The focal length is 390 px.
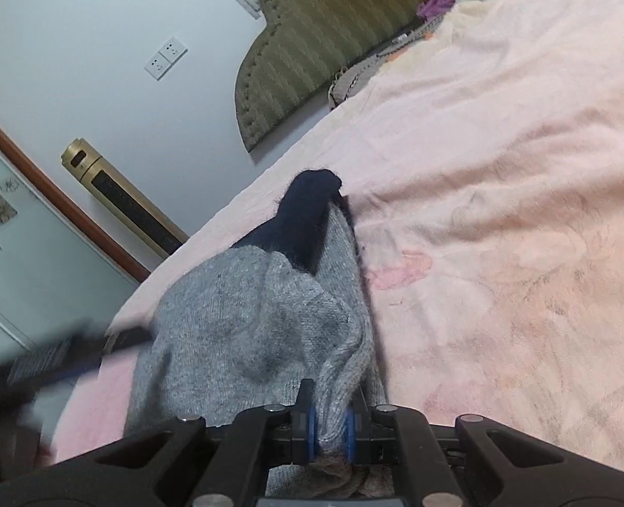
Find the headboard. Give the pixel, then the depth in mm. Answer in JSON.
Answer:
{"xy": [327, 15], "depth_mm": 1346}

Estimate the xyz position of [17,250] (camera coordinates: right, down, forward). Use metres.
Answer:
(-1.131, -0.048, 1.181)

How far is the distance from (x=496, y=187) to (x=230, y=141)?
1.52 metres

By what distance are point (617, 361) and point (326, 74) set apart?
1.56 meters

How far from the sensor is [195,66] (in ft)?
4.67

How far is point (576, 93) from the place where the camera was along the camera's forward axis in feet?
0.61

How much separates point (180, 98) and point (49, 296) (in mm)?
930

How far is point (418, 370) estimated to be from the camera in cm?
14.6

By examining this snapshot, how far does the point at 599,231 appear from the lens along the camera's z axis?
0.390ft

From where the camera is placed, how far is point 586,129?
0.15 meters

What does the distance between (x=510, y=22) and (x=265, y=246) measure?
0.43 m

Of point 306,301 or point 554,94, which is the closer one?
point 306,301

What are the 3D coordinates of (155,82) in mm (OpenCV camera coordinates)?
(-656, -727, 1429)

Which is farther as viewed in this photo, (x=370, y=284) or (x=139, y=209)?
(x=139, y=209)

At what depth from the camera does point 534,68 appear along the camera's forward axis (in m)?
0.26

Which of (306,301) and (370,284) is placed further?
(370,284)

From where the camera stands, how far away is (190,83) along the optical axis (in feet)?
4.76

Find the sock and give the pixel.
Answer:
(249, 324)

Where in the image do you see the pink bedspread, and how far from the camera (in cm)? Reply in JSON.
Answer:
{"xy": [567, 208], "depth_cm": 13.4}

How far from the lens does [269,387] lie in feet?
0.53
